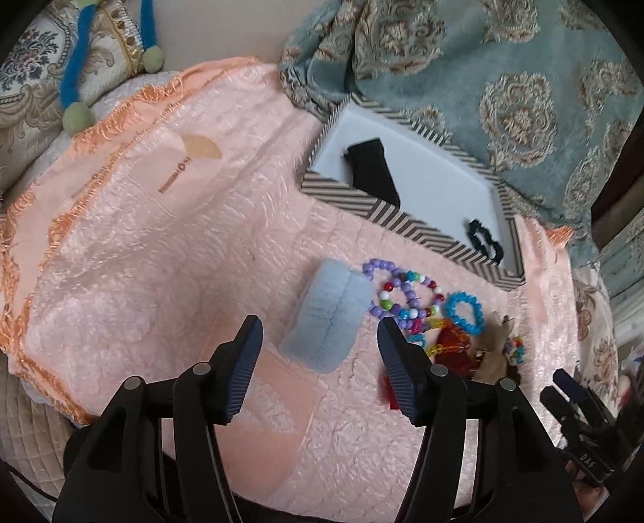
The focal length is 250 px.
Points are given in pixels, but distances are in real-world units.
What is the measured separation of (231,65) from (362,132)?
11.60 inches

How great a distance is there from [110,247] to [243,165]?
16.7 cm

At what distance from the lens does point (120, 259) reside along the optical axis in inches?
5.85

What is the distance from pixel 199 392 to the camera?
2.45 inches

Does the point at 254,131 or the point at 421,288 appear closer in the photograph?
the point at 421,288

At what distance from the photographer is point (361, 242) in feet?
0.803

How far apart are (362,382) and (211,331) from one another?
12.2 cm

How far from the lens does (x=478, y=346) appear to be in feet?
0.742

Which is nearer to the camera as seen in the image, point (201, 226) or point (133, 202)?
point (201, 226)

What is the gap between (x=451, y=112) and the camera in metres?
0.351

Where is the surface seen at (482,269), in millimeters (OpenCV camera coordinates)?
(207, 7, 266)

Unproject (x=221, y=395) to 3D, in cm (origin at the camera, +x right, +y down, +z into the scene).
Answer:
(-3.0, 4.1, 6.5)

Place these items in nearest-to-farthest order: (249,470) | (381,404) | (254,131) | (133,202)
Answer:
1. (249,470)
2. (381,404)
3. (133,202)
4. (254,131)

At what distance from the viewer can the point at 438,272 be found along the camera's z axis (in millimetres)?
262

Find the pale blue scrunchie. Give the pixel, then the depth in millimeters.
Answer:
(328, 316), 166 millimeters

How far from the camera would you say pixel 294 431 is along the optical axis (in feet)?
0.496

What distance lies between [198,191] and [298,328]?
6.88 inches

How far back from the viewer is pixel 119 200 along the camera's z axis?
192 mm
